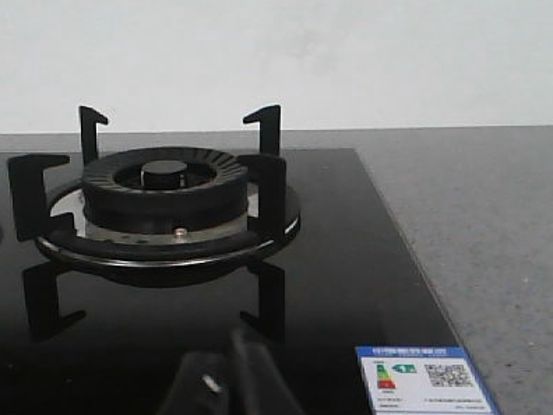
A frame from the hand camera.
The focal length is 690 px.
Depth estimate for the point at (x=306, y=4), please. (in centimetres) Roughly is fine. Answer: About 69 cm
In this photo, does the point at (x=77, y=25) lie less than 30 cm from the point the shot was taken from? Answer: No
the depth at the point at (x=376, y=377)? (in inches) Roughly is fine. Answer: About 11 in
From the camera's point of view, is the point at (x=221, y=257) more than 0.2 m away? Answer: Yes
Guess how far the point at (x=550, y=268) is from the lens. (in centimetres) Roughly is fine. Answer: About 41 cm
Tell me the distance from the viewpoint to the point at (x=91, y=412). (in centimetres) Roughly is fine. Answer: About 26 cm
